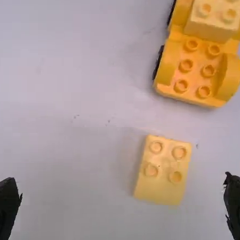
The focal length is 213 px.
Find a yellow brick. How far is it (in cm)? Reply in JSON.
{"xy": [164, 169], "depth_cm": 14.4}
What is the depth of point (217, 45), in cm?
15.3
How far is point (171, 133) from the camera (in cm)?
16.8
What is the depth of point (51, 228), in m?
0.160
